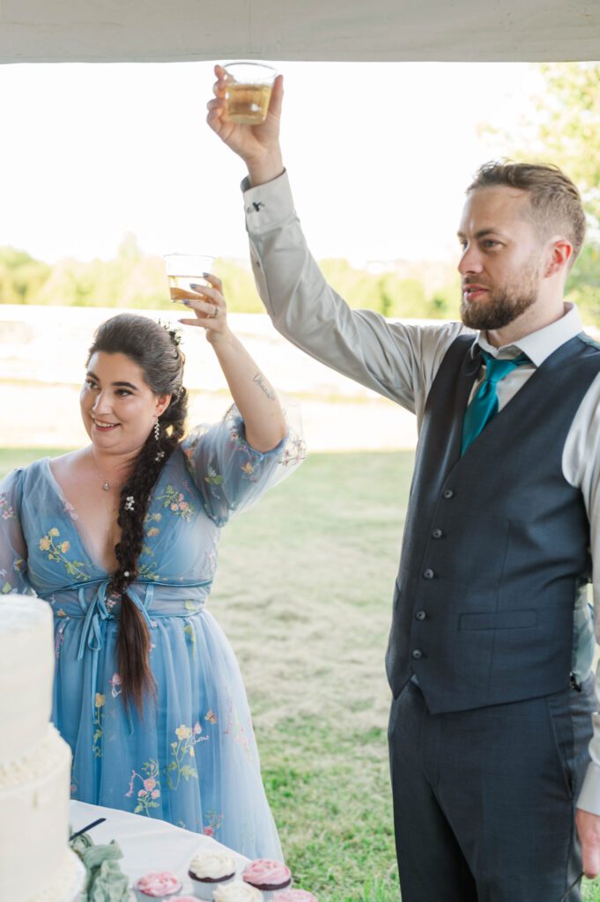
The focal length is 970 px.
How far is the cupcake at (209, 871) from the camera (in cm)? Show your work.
Endpoints: (187, 869), (236, 869)
Physical size ≈ 7.6 cm
Apparent size = 236 − 187 = 49 px
Distance = focal length × physical size / apparent size = 970 × 7.6 / 49 = 150.4 cm
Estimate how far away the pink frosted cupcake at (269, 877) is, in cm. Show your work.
Endpoints: (242, 875), (291, 875)
Physical size ≈ 7.7 cm
Apparent size = 291 − 242 = 49 px
Distance = focal length × physical size / apparent size = 970 × 7.7 / 49 = 152.4 cm
